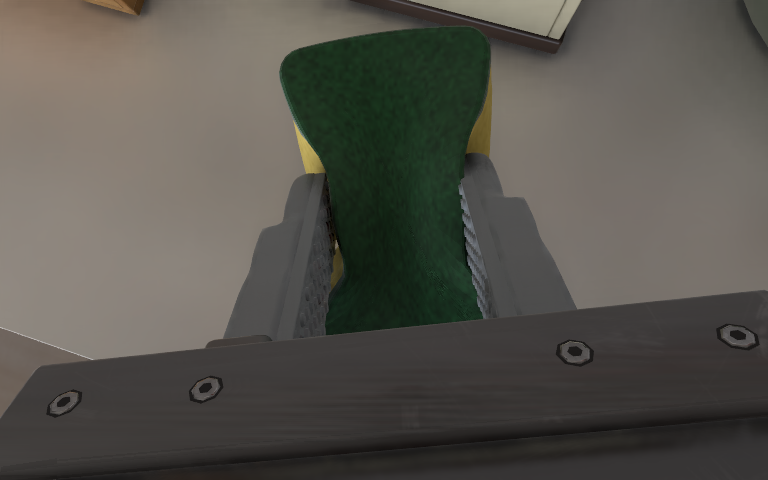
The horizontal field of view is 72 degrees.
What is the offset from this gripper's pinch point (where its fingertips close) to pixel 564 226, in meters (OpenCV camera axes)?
(0.088, 0.008, 0.102)

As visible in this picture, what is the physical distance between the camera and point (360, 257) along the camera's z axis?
0.478ft

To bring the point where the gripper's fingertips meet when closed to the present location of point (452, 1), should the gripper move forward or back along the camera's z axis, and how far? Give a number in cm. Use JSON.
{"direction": "forward", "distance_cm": 8.9}

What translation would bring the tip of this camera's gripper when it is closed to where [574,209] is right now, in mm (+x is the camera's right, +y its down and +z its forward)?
(93, -1, 102)

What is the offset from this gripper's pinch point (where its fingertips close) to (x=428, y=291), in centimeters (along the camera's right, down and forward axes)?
(0.9, 2.9, -1.6)

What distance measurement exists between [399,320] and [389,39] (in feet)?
0.265

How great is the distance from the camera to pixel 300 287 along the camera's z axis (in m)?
0.112

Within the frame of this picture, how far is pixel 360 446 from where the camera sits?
0.209ft

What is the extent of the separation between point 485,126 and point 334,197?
0.181ft

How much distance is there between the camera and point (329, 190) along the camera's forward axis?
0.147 meters

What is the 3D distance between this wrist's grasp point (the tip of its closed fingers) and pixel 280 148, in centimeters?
13.4

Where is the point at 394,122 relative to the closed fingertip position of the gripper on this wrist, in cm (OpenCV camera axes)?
(0.0, -1.9, -1.3)

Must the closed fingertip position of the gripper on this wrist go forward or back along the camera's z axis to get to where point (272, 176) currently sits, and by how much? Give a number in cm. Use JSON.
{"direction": "forward", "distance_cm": 11.6}

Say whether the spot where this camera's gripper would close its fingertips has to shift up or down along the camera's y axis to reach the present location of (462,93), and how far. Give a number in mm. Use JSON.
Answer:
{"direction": "up", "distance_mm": 26}

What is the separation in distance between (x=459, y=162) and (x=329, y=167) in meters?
0.036

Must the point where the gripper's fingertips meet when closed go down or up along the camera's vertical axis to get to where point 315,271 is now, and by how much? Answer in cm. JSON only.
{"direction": "down", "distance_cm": 2.2}

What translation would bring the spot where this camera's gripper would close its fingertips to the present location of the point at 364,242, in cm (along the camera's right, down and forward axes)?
(-0.8, 1.5, -1.7)

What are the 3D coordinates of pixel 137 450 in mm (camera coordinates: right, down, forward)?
(-31, 26, 66)

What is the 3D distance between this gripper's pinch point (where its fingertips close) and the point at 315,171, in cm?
2.6

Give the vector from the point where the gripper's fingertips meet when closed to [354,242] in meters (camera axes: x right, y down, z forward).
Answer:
(-0.011, 0.015, -0.018)
